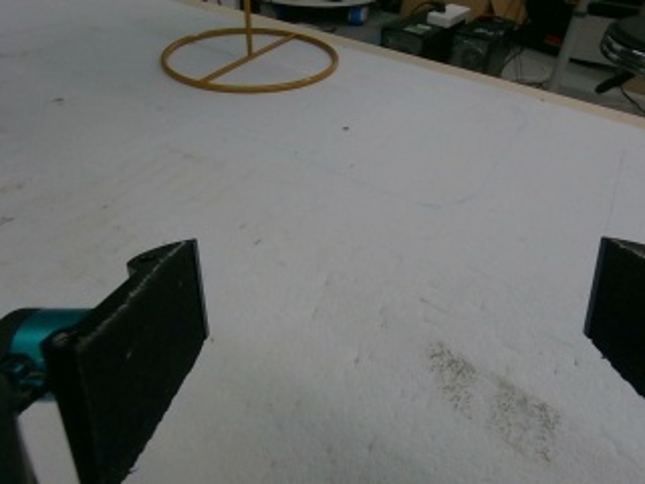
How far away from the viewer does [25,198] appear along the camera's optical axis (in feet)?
0.792

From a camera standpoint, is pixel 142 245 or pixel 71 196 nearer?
pixel 142 245

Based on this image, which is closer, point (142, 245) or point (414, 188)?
point (142, 245)

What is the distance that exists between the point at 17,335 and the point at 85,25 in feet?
1.641

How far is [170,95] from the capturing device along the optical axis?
0.341 meters

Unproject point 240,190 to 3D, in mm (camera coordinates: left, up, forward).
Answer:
(45, 29, 251)

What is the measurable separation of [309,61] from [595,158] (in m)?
0.255

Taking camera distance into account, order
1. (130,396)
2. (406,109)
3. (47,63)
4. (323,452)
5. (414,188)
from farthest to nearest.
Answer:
1. (47,63)
2. (406,109)
3. (414,188)
4. (323,452)
5. (130,396)

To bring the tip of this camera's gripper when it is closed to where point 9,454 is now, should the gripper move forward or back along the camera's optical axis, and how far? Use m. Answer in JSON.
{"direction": "back", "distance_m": 0.065}

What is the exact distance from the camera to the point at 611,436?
0.480ft

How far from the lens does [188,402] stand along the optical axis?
0.156 m

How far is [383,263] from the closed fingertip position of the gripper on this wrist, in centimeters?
9.8

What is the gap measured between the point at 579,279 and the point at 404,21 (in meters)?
1.569

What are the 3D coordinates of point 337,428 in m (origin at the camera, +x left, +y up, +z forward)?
(-0.005, -0.064, 0.149)

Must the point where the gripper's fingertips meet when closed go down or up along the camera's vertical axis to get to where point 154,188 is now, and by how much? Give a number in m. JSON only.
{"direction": "up", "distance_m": 0.036}

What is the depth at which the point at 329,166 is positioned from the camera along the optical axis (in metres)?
0.271

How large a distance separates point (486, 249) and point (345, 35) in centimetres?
258.4

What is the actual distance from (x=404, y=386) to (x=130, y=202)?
6.76 inches

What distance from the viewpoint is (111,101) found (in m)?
0.330

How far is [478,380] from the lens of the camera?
163 millimetres

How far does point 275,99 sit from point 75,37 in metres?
0.240

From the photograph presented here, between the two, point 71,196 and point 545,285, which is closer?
point 545,285

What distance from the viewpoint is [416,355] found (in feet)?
0.560

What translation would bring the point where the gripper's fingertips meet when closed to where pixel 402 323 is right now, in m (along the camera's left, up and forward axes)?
(-0.018, -0.028, 0.071)

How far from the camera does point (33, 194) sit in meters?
0.244

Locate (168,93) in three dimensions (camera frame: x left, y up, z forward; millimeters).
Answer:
(118, 114, 343)

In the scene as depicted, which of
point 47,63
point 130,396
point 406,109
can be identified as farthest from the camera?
point 47,63
